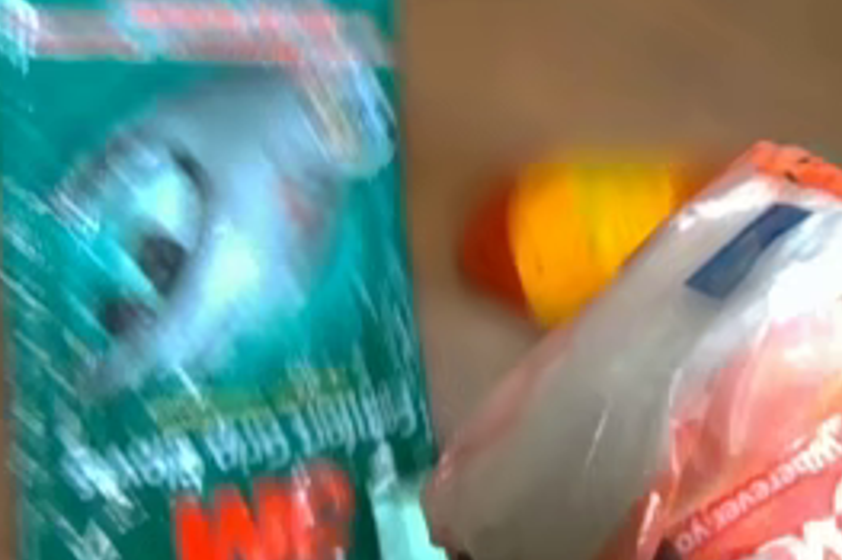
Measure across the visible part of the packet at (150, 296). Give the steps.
True span ≈ 12.5 cm
Endpoints: (5, 316), (408, 263)
Span in pixels = sqrt((408 - 5)^2 + (316 - 263)^2) = 406 px
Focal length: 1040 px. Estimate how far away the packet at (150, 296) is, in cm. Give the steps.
Distance from the camera = focal length * true span / span in pixels = 1040 * 12.5 / 406 = 32.0 cm
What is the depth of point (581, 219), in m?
0.35
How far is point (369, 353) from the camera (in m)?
0.35
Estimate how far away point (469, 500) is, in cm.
9.1
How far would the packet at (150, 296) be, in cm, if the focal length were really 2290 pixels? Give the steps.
Distance from the camera = focal length * true span / span in pixels = 2290 * 12.5 / 406 = 70.5 cm
